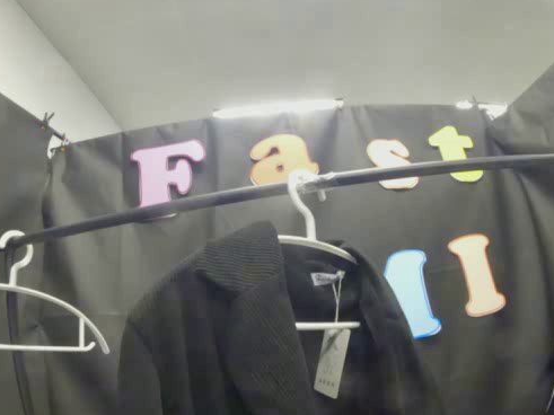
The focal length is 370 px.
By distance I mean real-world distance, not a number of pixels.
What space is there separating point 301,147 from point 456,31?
203.5cm

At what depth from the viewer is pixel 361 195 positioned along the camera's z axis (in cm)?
113.6

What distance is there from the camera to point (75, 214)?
116.4 centimetres

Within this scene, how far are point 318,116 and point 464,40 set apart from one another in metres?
1.938

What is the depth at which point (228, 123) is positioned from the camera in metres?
1.416

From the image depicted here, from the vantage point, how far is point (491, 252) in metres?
0.977

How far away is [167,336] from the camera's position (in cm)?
24.4

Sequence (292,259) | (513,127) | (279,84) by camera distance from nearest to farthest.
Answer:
(292,259)
(513,127)
(279,84)

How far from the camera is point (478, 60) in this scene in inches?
94.30

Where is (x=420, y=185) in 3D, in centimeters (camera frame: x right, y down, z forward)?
(47.1, -9.4, 112.3)

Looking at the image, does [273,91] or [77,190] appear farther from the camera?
[273,91]

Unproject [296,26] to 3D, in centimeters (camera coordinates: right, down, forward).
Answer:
(19.4, -153.1, 237.4)

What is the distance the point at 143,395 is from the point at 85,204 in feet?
3.875

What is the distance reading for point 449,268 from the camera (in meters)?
0.976

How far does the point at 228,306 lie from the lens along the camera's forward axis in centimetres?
27.9

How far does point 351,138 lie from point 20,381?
4.056 ft

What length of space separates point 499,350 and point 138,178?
4.555 ft

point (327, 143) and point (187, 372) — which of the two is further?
point (327, 143)

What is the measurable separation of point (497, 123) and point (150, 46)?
2.378 meters

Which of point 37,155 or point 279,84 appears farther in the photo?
point 279,84

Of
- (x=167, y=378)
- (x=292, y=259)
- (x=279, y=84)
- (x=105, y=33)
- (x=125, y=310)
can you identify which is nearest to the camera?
(x=167, y=378)

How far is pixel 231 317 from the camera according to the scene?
27.2 centimetres

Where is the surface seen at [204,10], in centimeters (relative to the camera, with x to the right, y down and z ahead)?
(-43.3, -162.2, 219.3)
